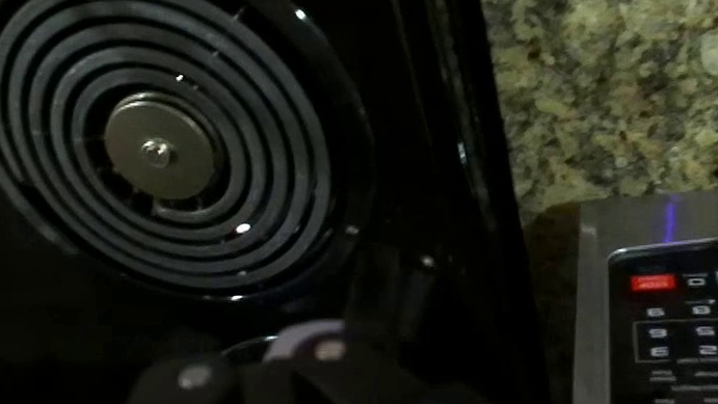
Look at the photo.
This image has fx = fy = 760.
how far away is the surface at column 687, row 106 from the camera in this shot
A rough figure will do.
Around 397 mm.
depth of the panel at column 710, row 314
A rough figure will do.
Maybe 311 mm.
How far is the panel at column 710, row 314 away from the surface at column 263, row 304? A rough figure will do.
About 265 mm.
